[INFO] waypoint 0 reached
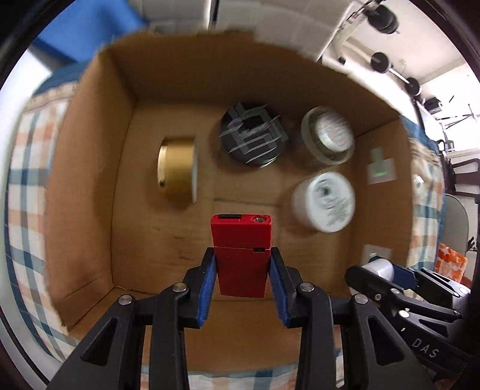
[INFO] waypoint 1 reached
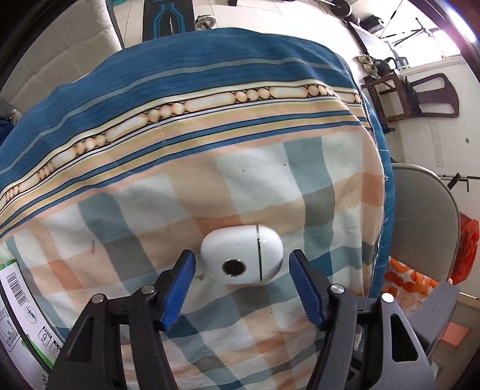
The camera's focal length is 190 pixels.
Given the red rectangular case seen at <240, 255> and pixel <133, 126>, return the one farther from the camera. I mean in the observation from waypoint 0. Pixel <133, 126>.
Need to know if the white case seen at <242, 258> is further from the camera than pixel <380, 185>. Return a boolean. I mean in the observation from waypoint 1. False
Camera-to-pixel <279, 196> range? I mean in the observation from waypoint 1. 4.6 inches.
